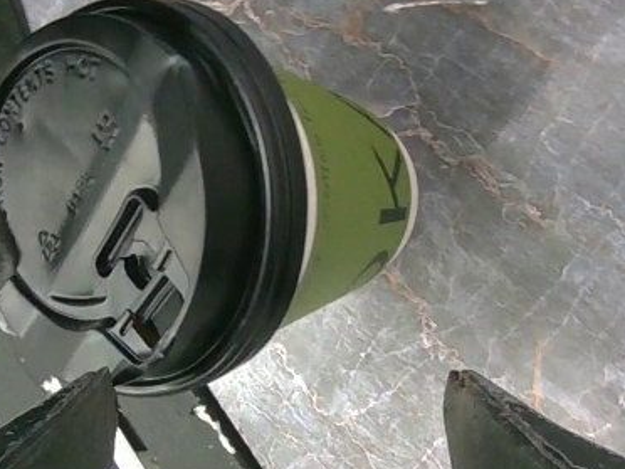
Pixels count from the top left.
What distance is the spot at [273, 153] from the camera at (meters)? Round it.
Relative to the camera, the spot at [273, 153] sits at a depth of 0.14 meters.
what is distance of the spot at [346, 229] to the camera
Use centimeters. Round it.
The camera sees the spot at [346, 229] at a depth of 18 centimeters.
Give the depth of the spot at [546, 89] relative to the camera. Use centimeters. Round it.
From where the picture was taken, the spot at [546, 89] is about 22 centimeters away.
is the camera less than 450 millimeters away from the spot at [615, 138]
Yes.
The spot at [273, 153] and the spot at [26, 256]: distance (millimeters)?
From the spot at [273, 153] to the spot at [26, 256] it is 64 millimeters.
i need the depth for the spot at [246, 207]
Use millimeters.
Looking through the camera, the spot at [246, 207] is about 143 millimeters away.
